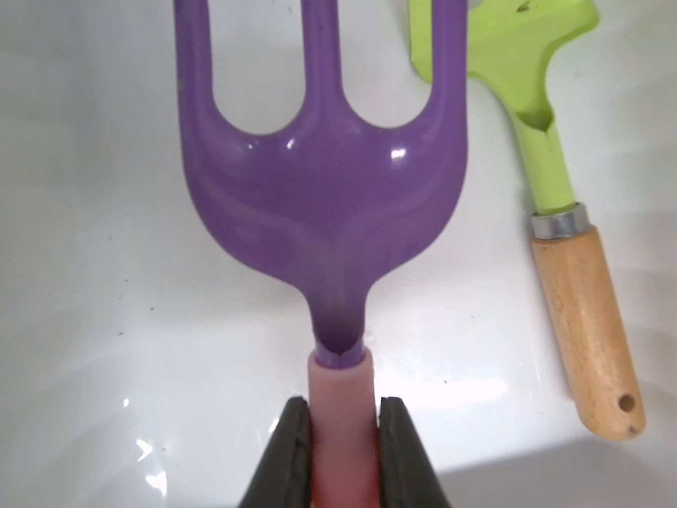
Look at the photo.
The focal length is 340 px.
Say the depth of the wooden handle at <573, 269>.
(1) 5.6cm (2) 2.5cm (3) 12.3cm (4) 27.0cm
3

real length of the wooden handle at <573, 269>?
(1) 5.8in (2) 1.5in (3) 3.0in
3

